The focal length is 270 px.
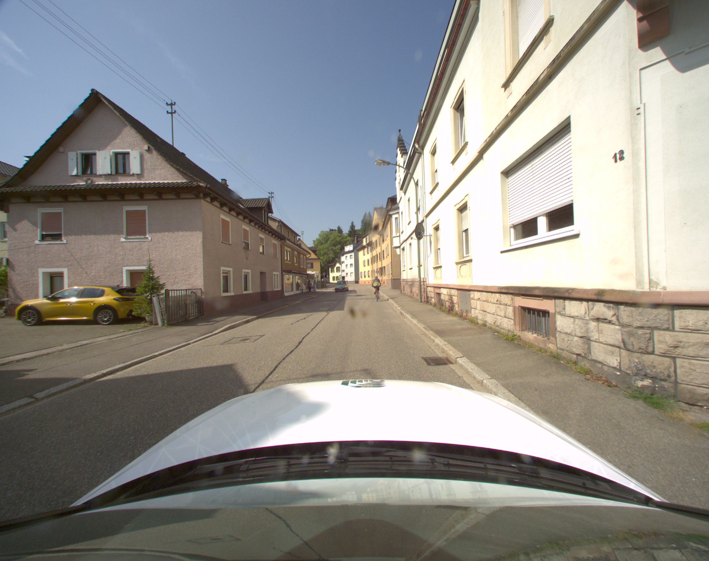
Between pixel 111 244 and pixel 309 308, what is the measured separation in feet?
30.7

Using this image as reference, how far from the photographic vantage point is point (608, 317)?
3.37 m

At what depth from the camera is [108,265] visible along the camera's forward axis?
1168 cm

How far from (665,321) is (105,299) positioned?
1455 cm

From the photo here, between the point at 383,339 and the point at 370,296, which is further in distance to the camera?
the point at 370,296

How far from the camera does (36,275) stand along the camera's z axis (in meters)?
11.7

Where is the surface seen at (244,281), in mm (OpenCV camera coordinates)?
(-7296, 167, 16917)

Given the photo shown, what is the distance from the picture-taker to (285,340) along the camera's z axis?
684 cm

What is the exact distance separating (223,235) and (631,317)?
15008 mm

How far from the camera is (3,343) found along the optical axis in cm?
690

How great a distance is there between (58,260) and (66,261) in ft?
1.12

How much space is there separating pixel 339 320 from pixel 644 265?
8.07m

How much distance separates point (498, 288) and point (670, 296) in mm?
3290

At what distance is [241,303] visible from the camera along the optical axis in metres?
15.7

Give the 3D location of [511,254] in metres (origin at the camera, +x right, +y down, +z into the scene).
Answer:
(3.29, -0.51, 5.72)

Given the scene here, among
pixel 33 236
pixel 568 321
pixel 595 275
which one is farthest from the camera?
pixel 33 236

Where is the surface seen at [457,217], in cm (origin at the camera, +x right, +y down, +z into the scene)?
(342, -211, 926)

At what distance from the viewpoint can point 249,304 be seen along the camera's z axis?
16.8 meters

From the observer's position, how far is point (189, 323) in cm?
1032

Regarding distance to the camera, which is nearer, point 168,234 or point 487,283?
point 487,283

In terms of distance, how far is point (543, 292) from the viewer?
4.54m

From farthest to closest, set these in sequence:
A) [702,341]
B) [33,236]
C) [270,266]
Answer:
[270,266] > [33,236] > [702,341]

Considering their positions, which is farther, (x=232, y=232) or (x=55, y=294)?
(x=232, y=232)
